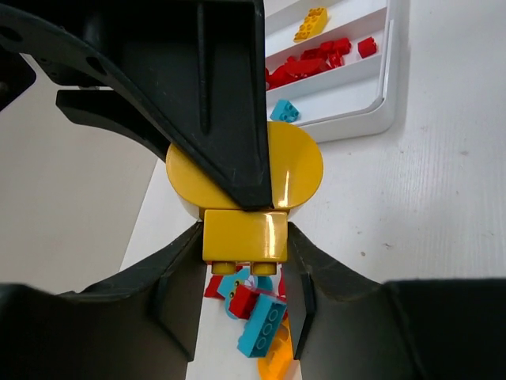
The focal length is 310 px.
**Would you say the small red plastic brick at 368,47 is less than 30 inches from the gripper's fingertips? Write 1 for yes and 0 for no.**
1

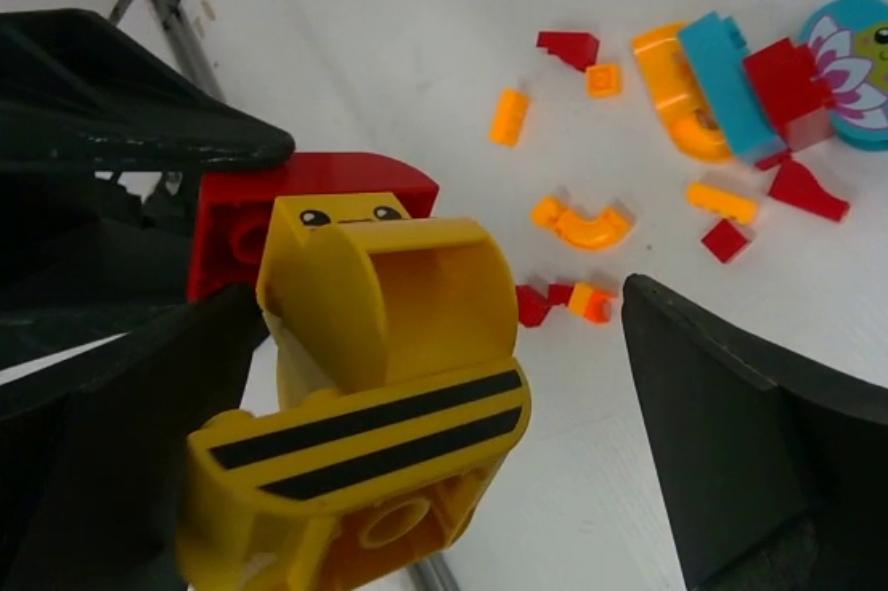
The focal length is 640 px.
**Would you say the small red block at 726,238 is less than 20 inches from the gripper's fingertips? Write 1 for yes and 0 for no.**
1

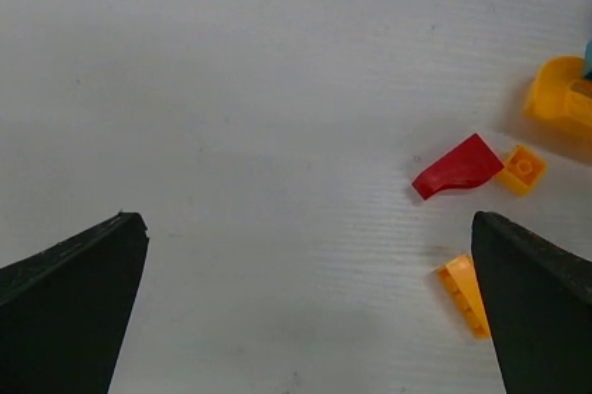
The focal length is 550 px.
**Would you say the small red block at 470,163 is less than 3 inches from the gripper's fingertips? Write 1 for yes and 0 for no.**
0

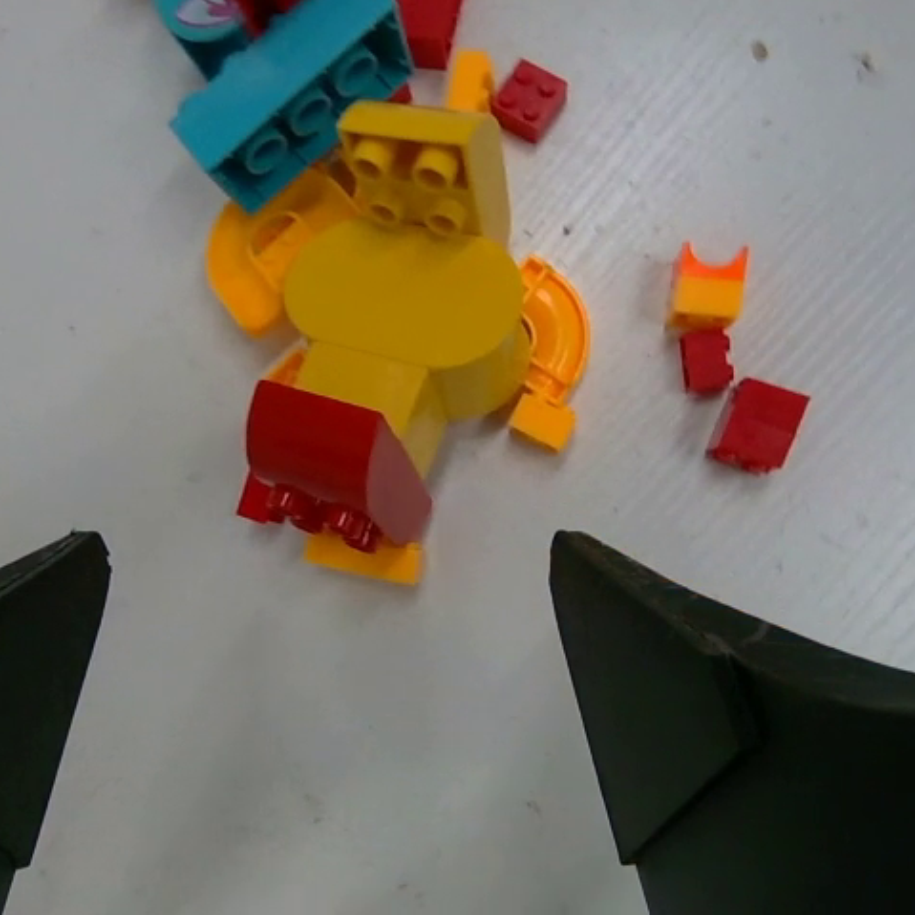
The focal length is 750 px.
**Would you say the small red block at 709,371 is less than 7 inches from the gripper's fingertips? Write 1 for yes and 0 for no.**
1

